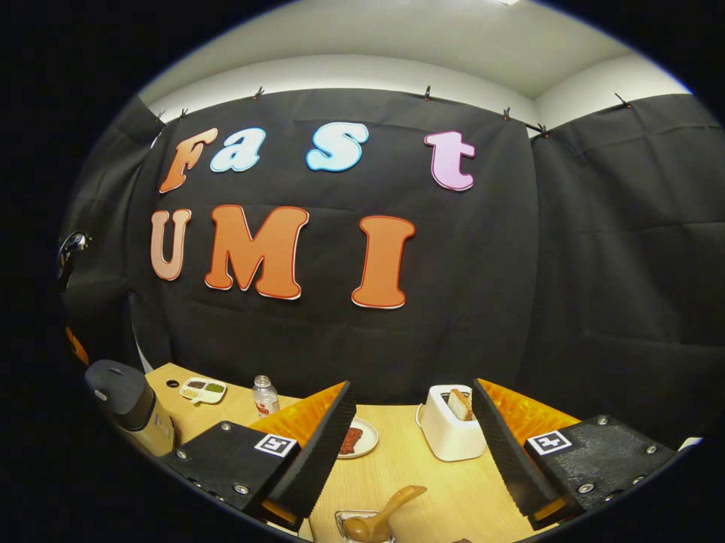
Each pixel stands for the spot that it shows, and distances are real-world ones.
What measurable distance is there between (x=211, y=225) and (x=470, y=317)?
3.203 feet

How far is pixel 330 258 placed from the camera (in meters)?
0.730

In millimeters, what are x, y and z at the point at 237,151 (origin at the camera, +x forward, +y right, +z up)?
(725, -505, 506)

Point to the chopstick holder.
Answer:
(364, 528)

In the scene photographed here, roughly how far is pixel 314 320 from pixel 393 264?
0.316 metres

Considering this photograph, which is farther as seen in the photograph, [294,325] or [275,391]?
[294,325]

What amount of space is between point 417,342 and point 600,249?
708mm

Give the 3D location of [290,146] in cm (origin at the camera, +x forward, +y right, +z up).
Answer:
(72.6, -27.9, 49.4)

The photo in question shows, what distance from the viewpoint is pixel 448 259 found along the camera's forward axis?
736 millimetres

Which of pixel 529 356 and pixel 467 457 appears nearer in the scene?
pixel 467 457

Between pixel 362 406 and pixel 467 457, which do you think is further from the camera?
pixel 362 406

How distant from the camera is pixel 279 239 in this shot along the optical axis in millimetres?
726

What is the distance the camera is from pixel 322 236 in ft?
2.389

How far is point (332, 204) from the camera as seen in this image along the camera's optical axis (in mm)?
728

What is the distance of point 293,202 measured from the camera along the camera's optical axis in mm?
727

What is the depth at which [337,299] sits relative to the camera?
0.734 meters

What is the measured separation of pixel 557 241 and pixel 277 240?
97.3cm

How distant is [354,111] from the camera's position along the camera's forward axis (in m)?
0.732
